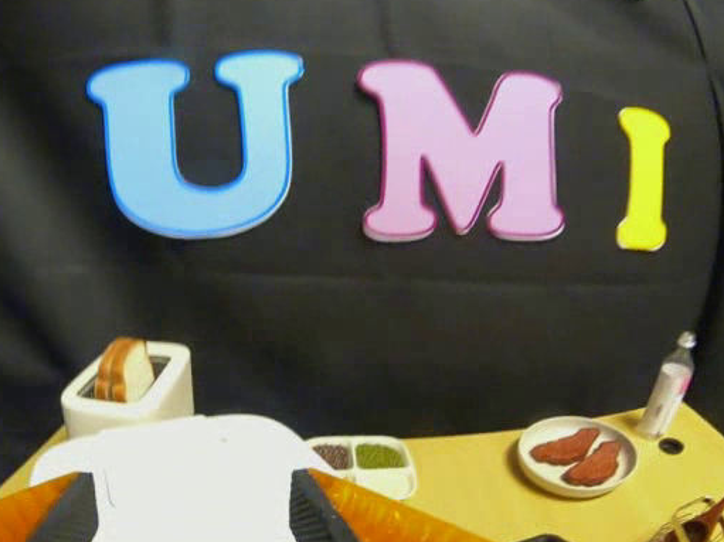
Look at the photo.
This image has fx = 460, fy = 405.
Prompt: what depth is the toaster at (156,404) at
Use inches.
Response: 18.1 inches

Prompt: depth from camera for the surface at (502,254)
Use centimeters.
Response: 65.9 centimeters

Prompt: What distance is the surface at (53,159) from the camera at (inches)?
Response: 21.1 inches

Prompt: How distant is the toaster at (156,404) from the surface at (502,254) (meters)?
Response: 0.525 meters

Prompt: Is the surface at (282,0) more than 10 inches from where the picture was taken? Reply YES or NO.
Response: YES

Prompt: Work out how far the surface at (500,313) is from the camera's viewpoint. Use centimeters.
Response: 67.7 centimeters

